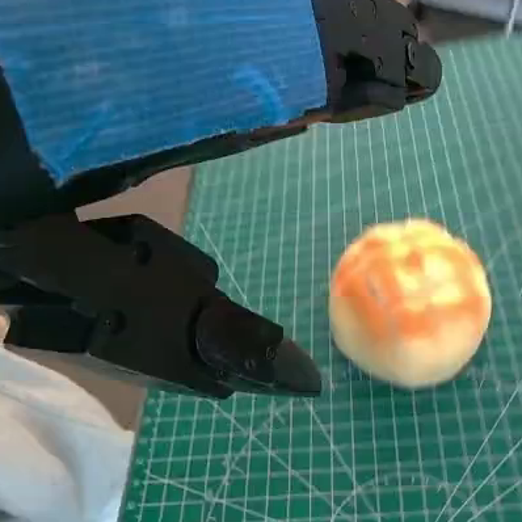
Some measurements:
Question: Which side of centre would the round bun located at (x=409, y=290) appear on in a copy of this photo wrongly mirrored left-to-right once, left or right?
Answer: left

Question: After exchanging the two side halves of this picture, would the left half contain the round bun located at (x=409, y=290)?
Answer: yes

